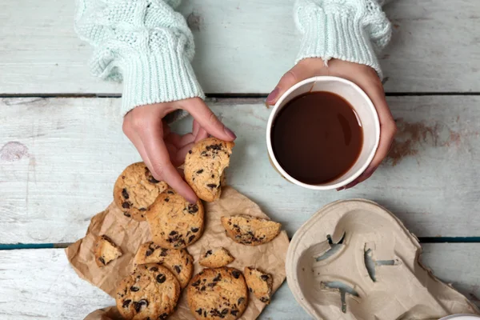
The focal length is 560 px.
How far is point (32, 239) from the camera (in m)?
0.542
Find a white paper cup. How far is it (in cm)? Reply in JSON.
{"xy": [359, 110], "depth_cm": 46.0}
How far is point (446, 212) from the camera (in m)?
0.552
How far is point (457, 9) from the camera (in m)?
0.575
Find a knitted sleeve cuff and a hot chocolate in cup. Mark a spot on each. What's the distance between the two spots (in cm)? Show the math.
Knitted sleeve cuff: at (158, 79), depth ≈ 48.2 cm
Hot chocolate in cup: at (298, 129), depth ≈ 46.5 cm
Offset in the image plane ≈ 12.6 cm
Depth offset = 48.2 − 46.5 = 1.7 cm
Distance = √(offset in the image plane² + depth offset²) = √(12.6² + 1.7²) = 12.7 cm
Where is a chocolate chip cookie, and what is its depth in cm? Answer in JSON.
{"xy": [207, 167], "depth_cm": 49.2}
